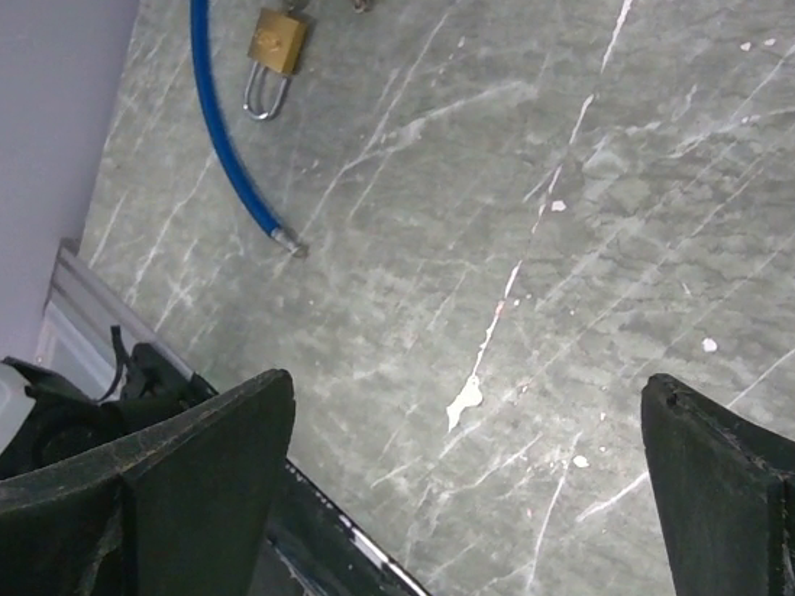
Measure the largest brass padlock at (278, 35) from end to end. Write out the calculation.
Actual size ≈ 4.2 cm
Edges: (268, 68), (286, 13)
Size in the image = √((286 − 268)² + (68 − 13)²) = 58 px
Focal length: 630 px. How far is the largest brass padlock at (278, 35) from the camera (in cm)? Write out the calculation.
Distance from the camera = focal length × actual size ÷ size in the image = 630 × 4.2 ÷ 58 = 45.6 cm
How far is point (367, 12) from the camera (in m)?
0.44
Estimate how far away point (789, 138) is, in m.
0.29
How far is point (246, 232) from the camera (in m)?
0.51
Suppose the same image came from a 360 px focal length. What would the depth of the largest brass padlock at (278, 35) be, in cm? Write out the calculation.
Distance from the camera = focal length × actual size ÷ size in the image = 360 × 4.2 ÷ 58 = 26.1 cm
